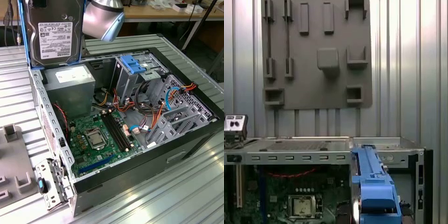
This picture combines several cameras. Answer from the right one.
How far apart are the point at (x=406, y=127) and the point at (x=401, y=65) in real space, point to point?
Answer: about 122 mm
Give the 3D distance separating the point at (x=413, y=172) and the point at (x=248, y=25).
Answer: about 408 mm
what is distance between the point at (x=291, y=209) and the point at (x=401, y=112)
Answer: about 283 mm
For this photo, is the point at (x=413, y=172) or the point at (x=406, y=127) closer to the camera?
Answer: the point at (x=413, y=172)
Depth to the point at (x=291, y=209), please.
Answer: about 498 mm
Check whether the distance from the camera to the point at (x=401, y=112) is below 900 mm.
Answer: yes
